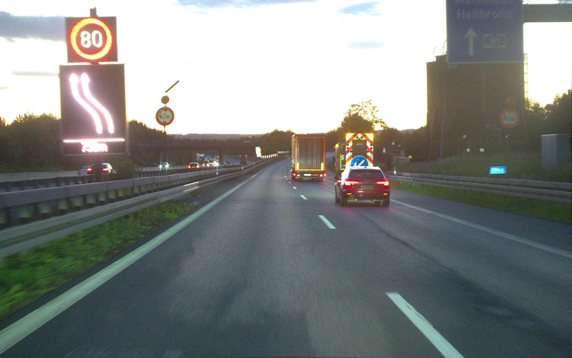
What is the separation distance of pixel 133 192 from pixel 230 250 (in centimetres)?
722

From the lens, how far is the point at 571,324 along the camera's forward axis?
994 centimetres

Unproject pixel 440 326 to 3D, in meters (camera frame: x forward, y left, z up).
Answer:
(9.77, -1.49, -1.44)

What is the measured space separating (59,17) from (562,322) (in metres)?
20.4

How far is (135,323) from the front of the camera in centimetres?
986

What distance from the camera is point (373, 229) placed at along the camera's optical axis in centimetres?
2396

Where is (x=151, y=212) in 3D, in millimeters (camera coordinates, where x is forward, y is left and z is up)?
(26256, 3403, -947)

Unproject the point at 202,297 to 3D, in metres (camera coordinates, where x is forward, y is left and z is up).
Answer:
(11.80, 0.94, -1.40)

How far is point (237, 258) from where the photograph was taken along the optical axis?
1677 centimetres

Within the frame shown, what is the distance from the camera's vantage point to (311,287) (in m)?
12.9

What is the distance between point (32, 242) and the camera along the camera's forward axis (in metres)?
13.0

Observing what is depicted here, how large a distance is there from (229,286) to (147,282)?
1.08 meters

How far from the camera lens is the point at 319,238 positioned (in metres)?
20.8

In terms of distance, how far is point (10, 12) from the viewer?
27198 mm

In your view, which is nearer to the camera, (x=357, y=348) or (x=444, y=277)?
(x=357, y=348)

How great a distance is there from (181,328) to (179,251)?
27.0ft

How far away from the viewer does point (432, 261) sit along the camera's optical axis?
53.3ft

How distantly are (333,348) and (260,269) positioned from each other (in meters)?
6.54

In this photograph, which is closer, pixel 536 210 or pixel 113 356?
pixel 113 356

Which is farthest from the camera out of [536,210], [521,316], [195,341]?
[536,210]

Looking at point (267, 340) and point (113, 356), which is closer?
point (113, 356)

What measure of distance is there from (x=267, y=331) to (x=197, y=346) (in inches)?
37.6

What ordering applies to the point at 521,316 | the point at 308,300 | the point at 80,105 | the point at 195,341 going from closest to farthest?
the point at 195,341
the point at 521,316
the point at 308,300
the point at 80,105
